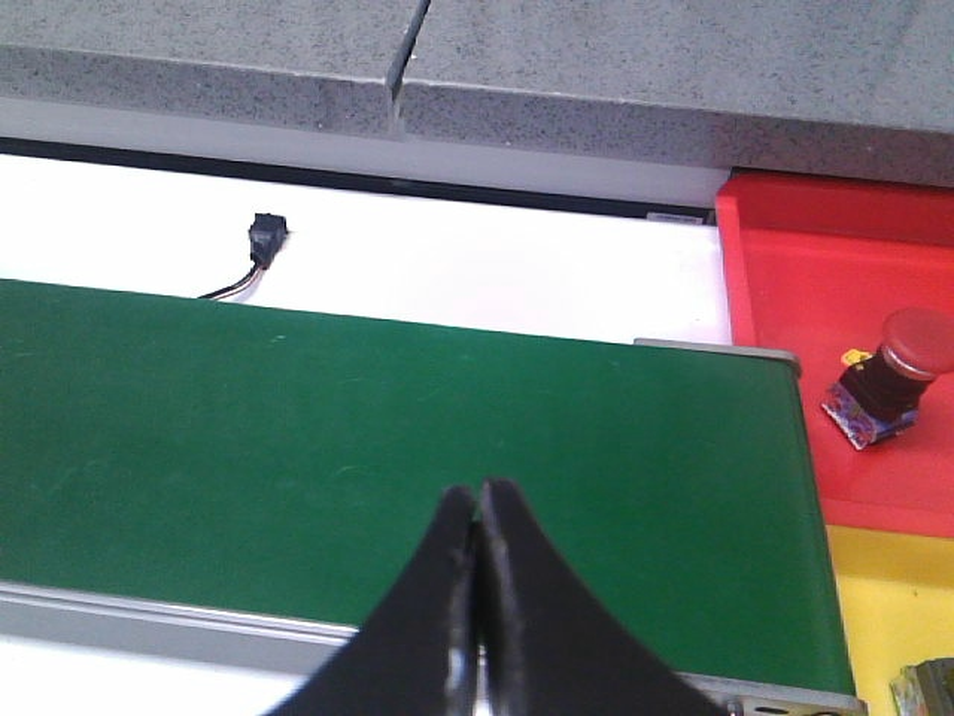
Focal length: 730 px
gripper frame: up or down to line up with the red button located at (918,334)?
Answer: In the gripper's frame, the vertical direction toward the red button located at (918,334) is down.
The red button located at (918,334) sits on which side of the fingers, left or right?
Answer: To center on the red button located at (918,334), the arm must translate right.
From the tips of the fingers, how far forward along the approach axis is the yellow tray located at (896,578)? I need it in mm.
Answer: Looking down the gripper's axis, the fingertips are behind the yellow tray located at (896,578) by 192 mm.
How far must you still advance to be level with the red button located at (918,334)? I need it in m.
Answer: The fingertips would draw level with the red button located at (918,334) after a forward move of 0.234 m.
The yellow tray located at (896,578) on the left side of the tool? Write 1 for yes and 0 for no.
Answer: 0
